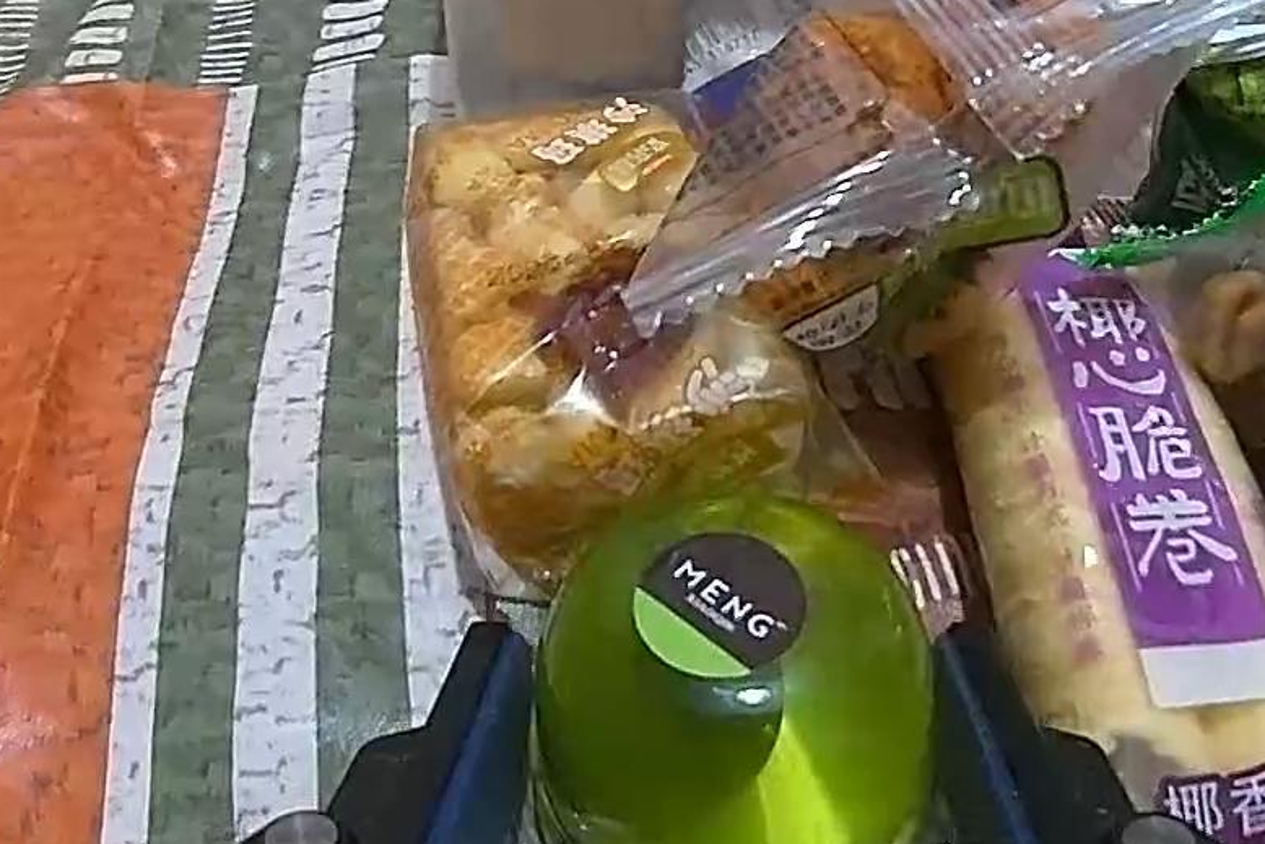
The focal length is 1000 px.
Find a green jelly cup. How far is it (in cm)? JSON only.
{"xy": [735, 745], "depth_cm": 9.3}
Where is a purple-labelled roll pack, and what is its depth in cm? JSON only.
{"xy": [1142, 517], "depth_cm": 12.3}
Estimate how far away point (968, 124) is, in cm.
10.4
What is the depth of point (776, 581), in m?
0.097
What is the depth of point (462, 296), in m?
0.129
